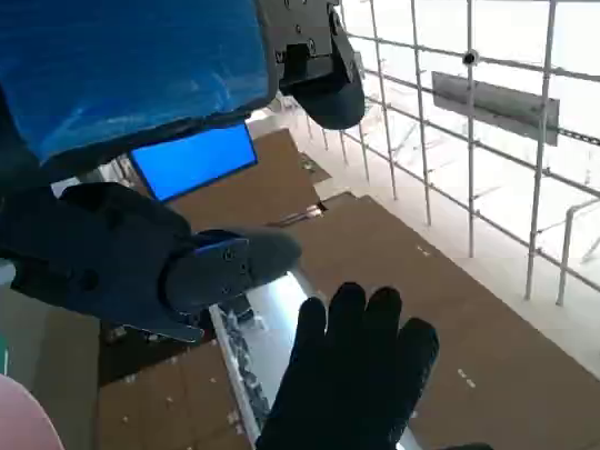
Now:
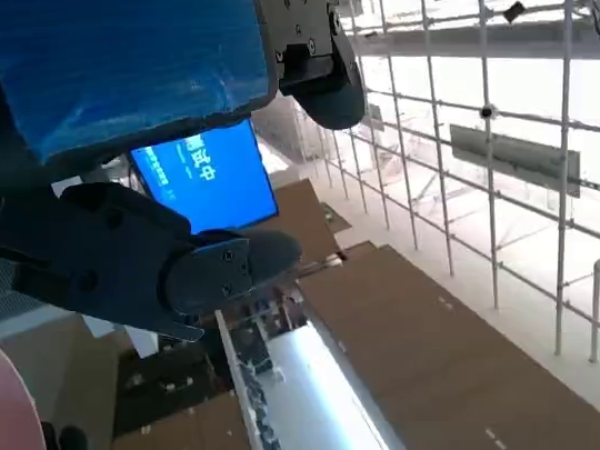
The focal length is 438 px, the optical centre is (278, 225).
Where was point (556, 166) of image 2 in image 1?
[535, 114]
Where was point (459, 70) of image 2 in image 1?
[443, 13]
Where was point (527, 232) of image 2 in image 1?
[504, 181]
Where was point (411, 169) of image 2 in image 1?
[391, 118]
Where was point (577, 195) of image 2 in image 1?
[554, 143]
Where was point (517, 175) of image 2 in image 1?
[496, 123]
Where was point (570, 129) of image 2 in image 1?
[552, 76]
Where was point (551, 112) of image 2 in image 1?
[534, 58]
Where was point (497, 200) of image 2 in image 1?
[476, 149]
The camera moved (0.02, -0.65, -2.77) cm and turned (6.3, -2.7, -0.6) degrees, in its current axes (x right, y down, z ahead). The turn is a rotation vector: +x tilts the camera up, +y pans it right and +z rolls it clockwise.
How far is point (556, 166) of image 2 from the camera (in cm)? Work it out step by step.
Match in image 1: (535, 114)
Lens distortion: small
Without the rotation = (535, 114) rotated by (-6.3, 2.7, 0.6) degrees = (559, 164)
Parallax in x = 559 - 556 = 3 px, too small to triangulate
Depth ≈ 280.1 cm
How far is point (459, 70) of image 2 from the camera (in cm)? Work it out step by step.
Match in image 1: (443, 13)
Lens distortion: small
Without the rotation = (443, 13) rotated by (-6.3, 2.7, 0.6) degrees = (461, 68)
Parallax in x = 461 - 459 = 2 px, too small to triangulate
Depth ≈ 334.2 cm
